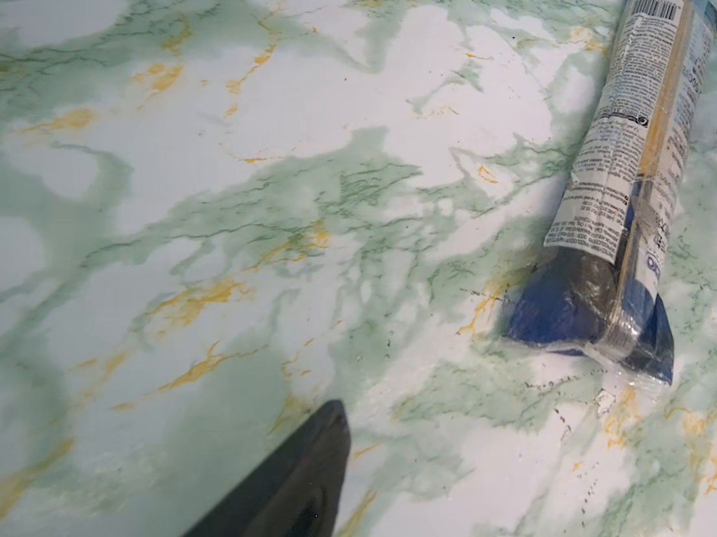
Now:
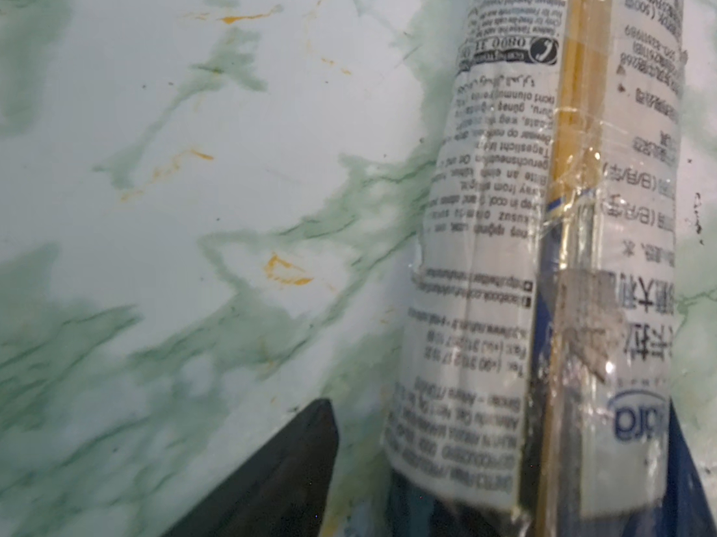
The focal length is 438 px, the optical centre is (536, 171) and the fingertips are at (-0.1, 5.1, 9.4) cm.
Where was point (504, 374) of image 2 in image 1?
[614, 222]
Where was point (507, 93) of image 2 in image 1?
[627, 130]
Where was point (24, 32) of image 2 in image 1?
[378, 28]
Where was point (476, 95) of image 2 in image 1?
[612, 126]
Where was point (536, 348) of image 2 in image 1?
[627, 218]
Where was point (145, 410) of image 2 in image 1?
[421, 214]
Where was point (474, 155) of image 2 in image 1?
[610, 147]
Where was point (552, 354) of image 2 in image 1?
[633, 223]
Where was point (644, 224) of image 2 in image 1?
[666, 201]
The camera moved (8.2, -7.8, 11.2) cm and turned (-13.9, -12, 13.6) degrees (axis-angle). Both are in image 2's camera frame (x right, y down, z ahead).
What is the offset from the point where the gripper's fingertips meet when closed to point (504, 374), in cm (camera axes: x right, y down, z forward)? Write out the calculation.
Same point in image 1: (614, 222)
Lens distortion: small
Without the rotation = (614, 222) rotated by (13.9, 12, -13.6) degrees = (712, 83)
Parallax in y = 83 − 374 = -291 px
Pixels from centre = 83 − 171 = -88 px
Depth = (focal length × move down − pixels from centre × move ahead) ÷ parallax = (438 × (-7.8) − (-88) × 11.2) ÷ (-291) = (-3416.4 − (-985.6)) ÷ (-291) = -2430.8 ÷ (-291) = 8.4 cm
Right of the camera ≈ -0.6 cm
Down from the camera ≈ 3.6 cm
From the fingertips = (right, down, depth) − fingertips = (-0.6, 3.6, 8.4) − (-0.1, 5.1, 9.4) = (-0.5, -1.5, -1.0) cm
Between the fingers? maybe
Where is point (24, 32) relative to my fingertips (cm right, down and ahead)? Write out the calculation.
Same point in image 1: (378, 28)
Lens distortion: small
Without the rotation = (378, 28) rotated by (13.9, 12, -13.6) degrees = (422, -54)
Parallax in x = 422 − 24 = 398 px
Pixels from centre = 422 − 536 = -114 px
Depth = (focal length × move right − pixels from centre × move ahead) ÷ parallax = (438 × 8.2 − (-114) × 11.2) ÷ 398 = (3591.6 − (-1276.8)) ÷ 398 = 4868.4 ÷ 398 = 12.2 cm
Right of the camera ≈ -14.4 cm
Down from the camera ≈ -3.6 cm
From the fingertips = (right, down, depth) − fingertips = (-14.4, -3.6, 12.2) − (-0.1, 5.1, 9.4) = (-14.3, -8.7, 2.8) cm
Between the fingers? no
